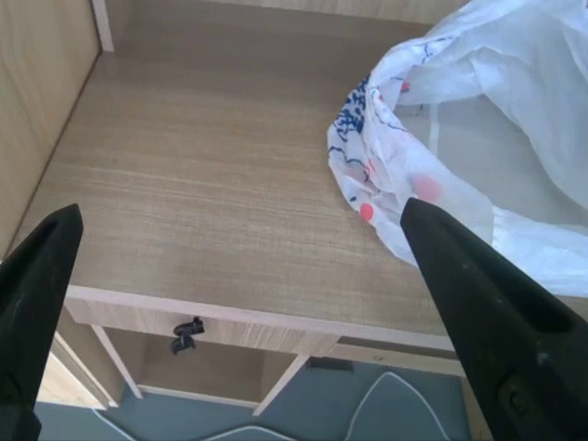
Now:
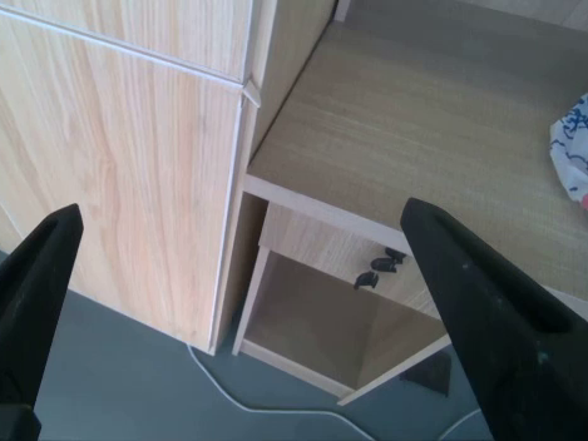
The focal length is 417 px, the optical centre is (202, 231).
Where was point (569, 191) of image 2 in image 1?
[350, 201]
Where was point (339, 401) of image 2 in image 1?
[253, 412]
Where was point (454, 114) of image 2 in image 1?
[236, 137]
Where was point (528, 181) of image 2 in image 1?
[313, 198]
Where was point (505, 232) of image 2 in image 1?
[292, 266]
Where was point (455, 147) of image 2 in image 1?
[238, 176]
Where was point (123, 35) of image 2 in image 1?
out of view
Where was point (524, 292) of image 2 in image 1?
on the gripper
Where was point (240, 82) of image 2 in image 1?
out of view
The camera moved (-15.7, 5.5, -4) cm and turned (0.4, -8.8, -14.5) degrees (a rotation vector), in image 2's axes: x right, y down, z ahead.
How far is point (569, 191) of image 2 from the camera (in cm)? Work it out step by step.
In image 1: (350, 201)
Lens distortion: small
Without the rotation = (350, 201) rotated by (-0.4, 8.8, 14.5) degrees = (429, 251)
Parallax in x = 429 - 569 = -140 px
Pixels from centre = 429 - 202 = 227 px
Depth = (focal length * move right - pixels from centre * move ahead) / parallax = (417 * (-15.7) - 227 * (-4)) / (-140) = (-6546.9 - (-908)) / (-140) = -5638.9 / (-140) = 40.3 cm
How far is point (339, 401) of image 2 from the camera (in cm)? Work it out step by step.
In image 1: (253, 412)
Lens distortion: small
Without the rotation = (253, 412) rotated by (-0.4, 8.8, 14.5) degrees = (270, 435)
Parallax in x = 270 - 339 = -69 px
Pixels from centre = 270 - 202 = 68 px
Depth = (focal length * move right - pixels from centre * move ahead) / parallax = (417 * (-15.7) - 68 * (-4)) / (-69) = (-6546.9 - (-272)) / (-69) = -6274.9 / (-69) = 90.9 cm
